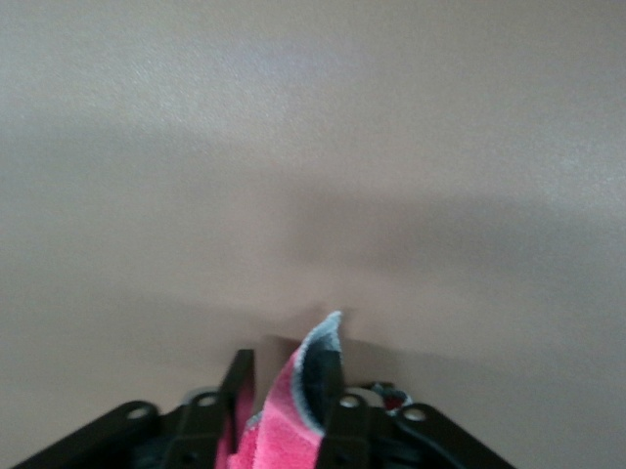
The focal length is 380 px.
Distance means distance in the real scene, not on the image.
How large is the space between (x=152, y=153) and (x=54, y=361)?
0.393ft

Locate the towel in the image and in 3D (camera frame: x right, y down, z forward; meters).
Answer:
(284, 420), at (-0.013, 0.074, 0.151)

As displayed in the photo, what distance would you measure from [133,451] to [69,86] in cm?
15.1

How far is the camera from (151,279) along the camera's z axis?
6.99 inches

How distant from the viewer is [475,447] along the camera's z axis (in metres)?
0.096

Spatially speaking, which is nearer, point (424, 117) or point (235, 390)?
point (235, 390)

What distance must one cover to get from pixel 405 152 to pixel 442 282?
0.059 m

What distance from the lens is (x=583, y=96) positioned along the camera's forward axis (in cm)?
14.6

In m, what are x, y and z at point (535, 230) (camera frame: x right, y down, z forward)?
(0.092, -0.002, 0.157)

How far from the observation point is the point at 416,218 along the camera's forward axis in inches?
6.34

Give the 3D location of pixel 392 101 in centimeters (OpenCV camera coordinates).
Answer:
(3.1, -5.5, 15.3)

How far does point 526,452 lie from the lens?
0.176m

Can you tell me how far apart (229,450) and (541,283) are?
0.140 meters

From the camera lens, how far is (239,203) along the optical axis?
0.167 m

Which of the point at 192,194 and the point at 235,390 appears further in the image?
the point at 192,194

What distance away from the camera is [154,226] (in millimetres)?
172

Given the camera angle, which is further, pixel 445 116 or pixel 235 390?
pixel 445 116

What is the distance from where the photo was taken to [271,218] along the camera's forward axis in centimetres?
16.7
